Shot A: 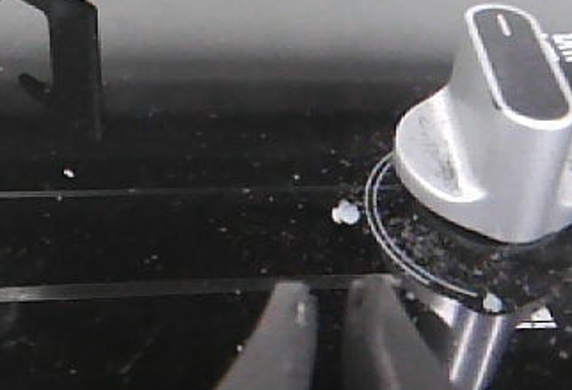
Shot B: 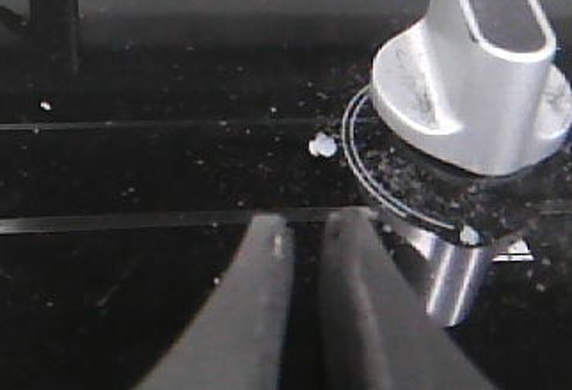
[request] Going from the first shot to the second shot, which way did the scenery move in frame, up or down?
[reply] up
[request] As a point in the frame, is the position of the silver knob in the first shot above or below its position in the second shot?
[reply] below
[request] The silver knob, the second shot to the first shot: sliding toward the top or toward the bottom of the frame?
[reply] toward the bottom
